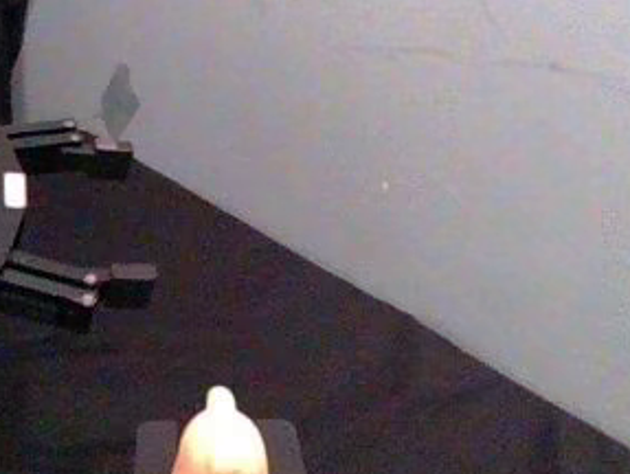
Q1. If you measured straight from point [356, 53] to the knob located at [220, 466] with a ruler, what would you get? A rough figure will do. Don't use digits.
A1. four hundred sixty-six millimetres

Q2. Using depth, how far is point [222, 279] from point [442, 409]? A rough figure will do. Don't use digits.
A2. one hundred seventy-seven millimetres

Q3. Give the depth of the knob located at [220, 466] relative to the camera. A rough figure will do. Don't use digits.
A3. one hundred thirty-nine millimetres

